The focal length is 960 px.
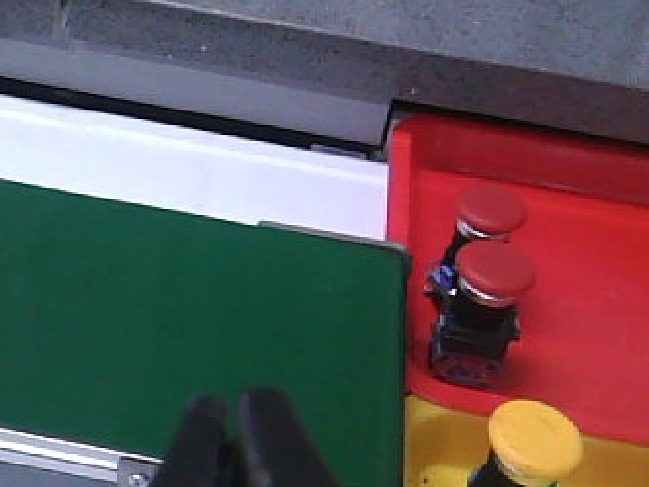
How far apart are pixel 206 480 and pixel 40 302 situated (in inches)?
13.85

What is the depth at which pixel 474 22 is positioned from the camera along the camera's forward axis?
2.112 ft

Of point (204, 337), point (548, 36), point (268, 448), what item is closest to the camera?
point (268, 448)

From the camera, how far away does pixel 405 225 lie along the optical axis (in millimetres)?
573

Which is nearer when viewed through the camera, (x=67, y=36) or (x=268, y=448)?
(x=268, y=448)

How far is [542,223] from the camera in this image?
0.644 meters

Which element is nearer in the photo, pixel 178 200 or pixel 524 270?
pixel 524 270

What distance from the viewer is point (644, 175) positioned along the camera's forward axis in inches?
25.92

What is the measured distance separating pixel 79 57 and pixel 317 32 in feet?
0.542

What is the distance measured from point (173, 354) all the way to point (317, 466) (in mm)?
327

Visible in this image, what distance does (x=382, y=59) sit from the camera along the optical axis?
0.610 meters

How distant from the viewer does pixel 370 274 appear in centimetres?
47.7

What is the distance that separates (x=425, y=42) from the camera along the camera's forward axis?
0.611 meters

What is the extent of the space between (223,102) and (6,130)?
14.7cm

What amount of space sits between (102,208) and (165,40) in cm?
17.6

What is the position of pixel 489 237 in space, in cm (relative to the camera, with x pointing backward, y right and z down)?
(-51.6, 8.6, -0.3)

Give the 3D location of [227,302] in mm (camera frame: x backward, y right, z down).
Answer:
(-444, -45, 27)

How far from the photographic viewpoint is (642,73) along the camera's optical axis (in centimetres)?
62.5

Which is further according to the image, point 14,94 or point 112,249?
point 14,94

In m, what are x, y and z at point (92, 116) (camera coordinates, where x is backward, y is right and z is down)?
(-0.654, -0.161, -0.088)

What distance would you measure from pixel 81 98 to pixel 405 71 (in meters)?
0.226

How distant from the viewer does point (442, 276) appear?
551 millimetres

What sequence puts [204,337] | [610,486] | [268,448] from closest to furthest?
[268,448] → [204,337] → [610,486]
